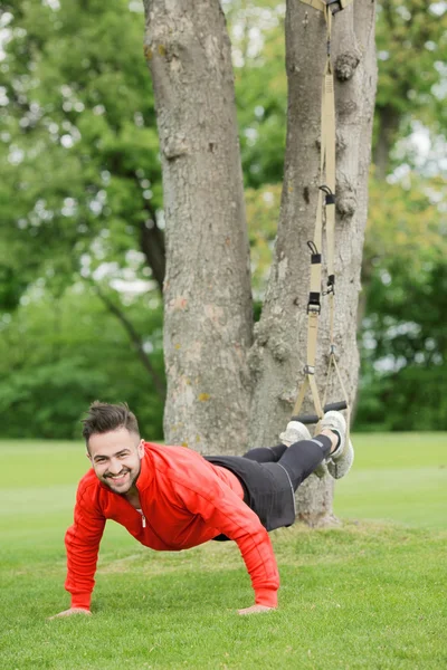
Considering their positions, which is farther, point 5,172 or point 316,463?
point 5,172

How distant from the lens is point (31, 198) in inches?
1806

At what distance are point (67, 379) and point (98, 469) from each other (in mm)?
56973

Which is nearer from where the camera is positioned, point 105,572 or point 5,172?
point 105,572

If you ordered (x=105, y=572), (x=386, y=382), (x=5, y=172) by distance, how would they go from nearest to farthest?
1. (x=105, y=572)
2. (x=5, y=172)
3. (x=386, y=382)

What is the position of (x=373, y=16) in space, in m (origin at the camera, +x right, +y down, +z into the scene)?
(1.10, -2.33, 12.17)

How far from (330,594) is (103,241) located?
42.2 m

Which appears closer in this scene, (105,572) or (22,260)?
(105,572)

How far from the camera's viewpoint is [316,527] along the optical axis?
12.4 metres

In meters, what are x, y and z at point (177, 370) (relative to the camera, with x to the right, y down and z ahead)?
(-0.34, 0.26, 12.34)

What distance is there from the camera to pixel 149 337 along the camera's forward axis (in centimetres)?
6857

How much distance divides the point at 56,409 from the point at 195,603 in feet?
187

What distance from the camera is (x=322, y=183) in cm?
1125

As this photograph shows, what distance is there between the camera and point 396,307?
68.3 meters

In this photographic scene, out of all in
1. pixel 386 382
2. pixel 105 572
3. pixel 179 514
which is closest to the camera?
pixel 179 514

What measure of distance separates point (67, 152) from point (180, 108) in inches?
1384

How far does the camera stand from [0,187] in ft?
148

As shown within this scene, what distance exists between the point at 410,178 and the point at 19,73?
12.2 metres

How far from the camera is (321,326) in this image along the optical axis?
1182 cm

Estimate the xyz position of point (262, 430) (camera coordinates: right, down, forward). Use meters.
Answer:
(0.28, 0.68, 11.95)

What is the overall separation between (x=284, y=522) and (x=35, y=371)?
57.6 meters

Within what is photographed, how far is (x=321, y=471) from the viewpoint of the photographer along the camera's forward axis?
1012 centimetres

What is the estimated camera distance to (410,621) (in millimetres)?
7675
